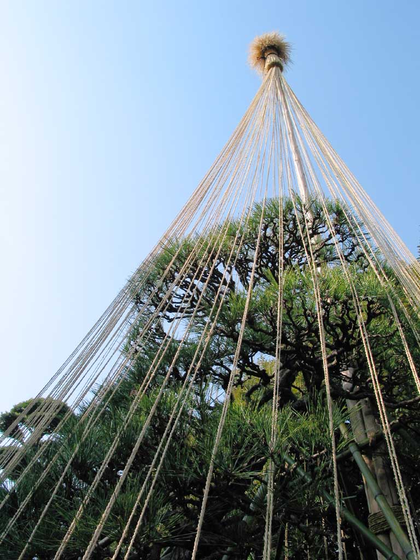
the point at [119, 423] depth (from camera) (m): 2.45
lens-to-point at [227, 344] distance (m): 3.16
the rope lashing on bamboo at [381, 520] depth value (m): 2.58
